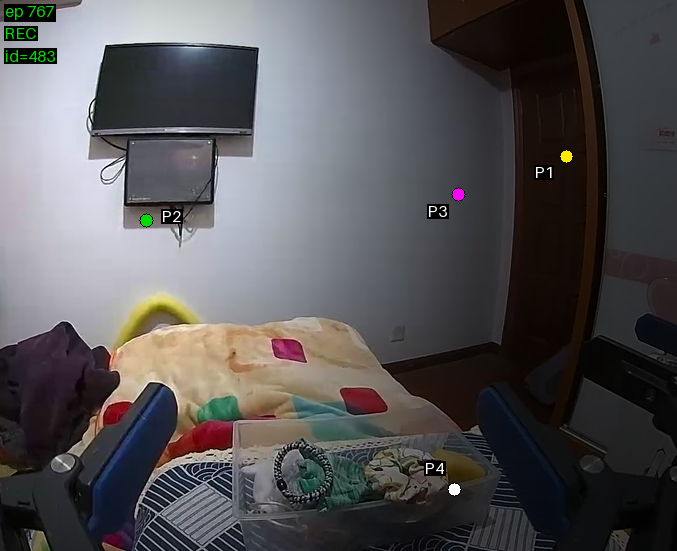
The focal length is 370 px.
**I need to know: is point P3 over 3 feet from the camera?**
Yes.

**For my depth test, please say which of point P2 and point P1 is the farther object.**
Point P1.

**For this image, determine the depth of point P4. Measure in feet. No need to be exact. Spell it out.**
One foot.

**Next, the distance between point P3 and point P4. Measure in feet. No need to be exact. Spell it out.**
Seven feet.

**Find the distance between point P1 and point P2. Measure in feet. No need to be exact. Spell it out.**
Seven feet.

